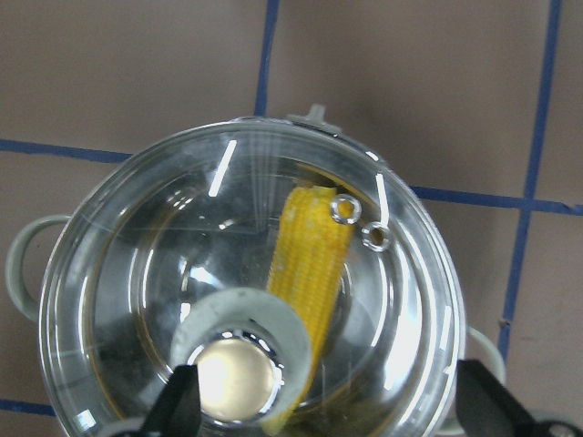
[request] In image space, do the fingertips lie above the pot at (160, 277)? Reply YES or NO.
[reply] NO
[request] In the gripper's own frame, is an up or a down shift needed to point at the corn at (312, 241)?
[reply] up
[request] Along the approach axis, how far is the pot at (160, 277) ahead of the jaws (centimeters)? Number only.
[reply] 15.3
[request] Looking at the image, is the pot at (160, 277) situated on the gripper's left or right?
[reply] left
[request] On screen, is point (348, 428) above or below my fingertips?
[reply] below
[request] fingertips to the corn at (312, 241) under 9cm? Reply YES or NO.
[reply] NO
